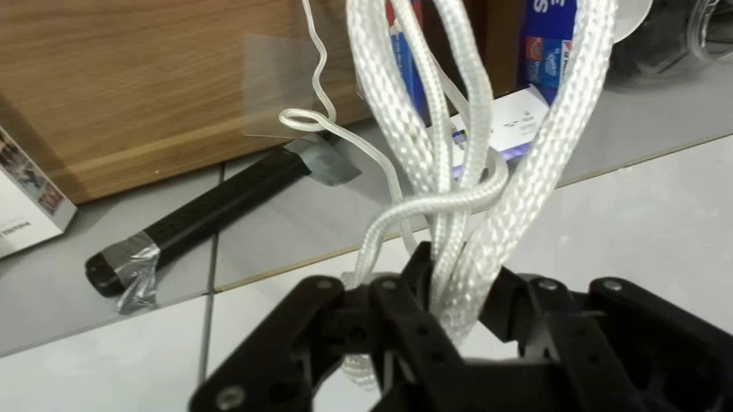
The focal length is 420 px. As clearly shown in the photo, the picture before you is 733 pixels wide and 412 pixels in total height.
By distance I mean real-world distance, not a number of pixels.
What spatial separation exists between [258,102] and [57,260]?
12.38 inches

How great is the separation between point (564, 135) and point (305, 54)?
46.2 centimetres

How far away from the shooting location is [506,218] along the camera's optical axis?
137 millimetres

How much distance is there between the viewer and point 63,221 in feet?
1.77

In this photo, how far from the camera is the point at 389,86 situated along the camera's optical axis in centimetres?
13.8

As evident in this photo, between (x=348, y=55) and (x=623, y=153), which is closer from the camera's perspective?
(x=623, y=153)

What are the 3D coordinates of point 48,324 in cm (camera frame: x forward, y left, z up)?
(42.8, 32.6, -11.8)

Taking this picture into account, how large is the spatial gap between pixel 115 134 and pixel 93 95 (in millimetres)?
53

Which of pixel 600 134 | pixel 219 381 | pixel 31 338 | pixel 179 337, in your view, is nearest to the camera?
pixel 219 381

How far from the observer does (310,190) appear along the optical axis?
53.5 centimetres

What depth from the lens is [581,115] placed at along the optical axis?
13.0 cm

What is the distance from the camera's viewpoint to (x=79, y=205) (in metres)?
0.59

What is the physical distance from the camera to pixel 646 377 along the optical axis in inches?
4.59

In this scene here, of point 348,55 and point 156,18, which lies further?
point 348,55

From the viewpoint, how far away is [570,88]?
0.13 m

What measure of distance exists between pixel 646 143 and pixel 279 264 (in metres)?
0.45

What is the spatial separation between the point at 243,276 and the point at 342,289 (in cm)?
33.7

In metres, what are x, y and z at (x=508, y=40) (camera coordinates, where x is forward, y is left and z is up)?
(0.493, -0.164, 0.198)

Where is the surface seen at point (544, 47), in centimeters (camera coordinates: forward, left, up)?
(40.9, -17.1, 15.7)

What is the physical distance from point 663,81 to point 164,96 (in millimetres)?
680

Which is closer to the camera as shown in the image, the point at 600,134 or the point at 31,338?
the point at 31,338

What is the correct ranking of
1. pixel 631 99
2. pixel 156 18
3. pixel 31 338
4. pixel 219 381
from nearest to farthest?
pixel 219 381
pixel 31 338
pixel 156 18
pixel 631 99

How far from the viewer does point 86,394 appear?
354 millimetres
